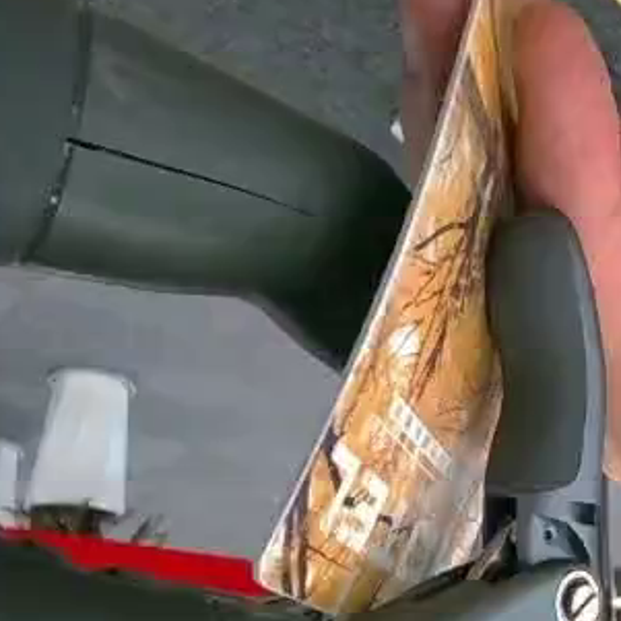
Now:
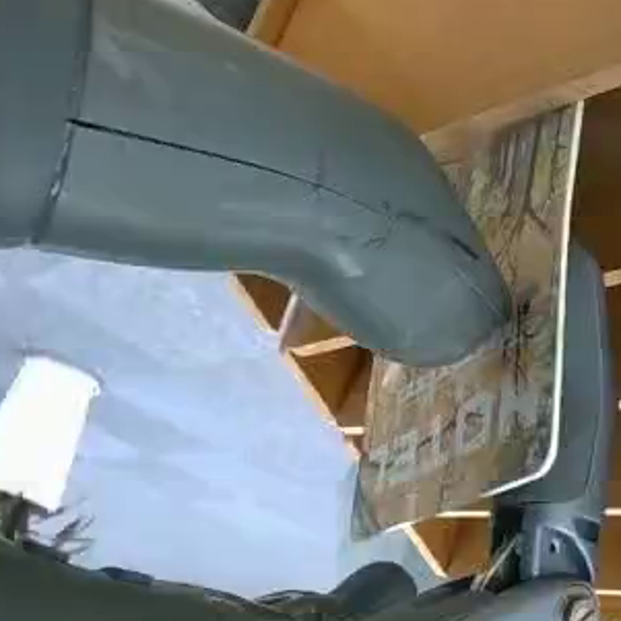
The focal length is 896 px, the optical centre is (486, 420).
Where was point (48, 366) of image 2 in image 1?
[80, 376]
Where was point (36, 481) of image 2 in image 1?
[95, 490]
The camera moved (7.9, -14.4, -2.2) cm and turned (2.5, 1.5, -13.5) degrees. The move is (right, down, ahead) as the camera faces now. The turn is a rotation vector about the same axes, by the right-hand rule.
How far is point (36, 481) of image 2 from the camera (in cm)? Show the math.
Same point in image 1: (95, 490)
Lens distortion: small
With the camera's turn undone = (95, 490) rotated by (-2.5, -1.5, 13.5) degrees = (56, 433)
Disparity in y = 433 − 481 = -48 px
Pixels from centre = 433 − 420 = 13 px
Depth = (focal length × move down − pixels from centre × move ahead) ÷ disparity = (896 × (-14.4) − 13 × (-2.2)) ÷ (-48) = (-12902.4 − (-28.6)) ÷ (-48) = -12873.8 ÷ (-48) = 268.2 cm
